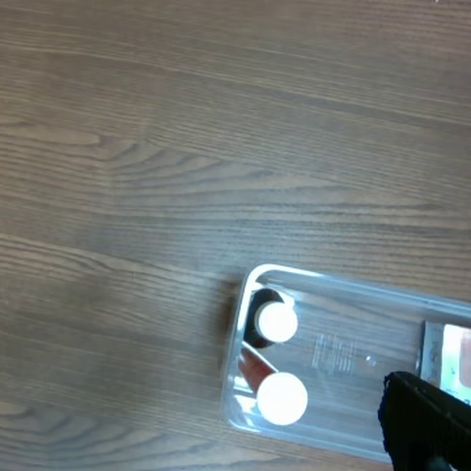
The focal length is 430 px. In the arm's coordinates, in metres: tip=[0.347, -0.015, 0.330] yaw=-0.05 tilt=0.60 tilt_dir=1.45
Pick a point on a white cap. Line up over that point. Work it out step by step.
White cap: pixel (281, 393)
Where the gripper would land: (158, 316)
Gap right in the picture ≈ 0.083 m
Gap up in the picture ≈ -0.044 m
Picture right, in the arm's axes = (cos(yaw), sin(yaw)) = (cos(-0.05), sin(-0.05)) = (0.999, -0.050)
Picture up, in the arm's axes = (-sin(yaw), cos(yaw)) = (0.050, 0.999)
Move = gap right * picture right + gap up * picture up = 0.083 * (0.999, -0.050) + (-0.044) * (0.050, 0.999) = (0.081, -0.048) m
Target = tip + move = (0.347, -0.015) + (0.081, -0.048) = (0.428, -0.063) m
Length of the move = sqrt(0.081^2 + (-0.048)^2) = 0.094 m
Lined up already (within 0.02 m)? 0.094 >= 0.02, so no
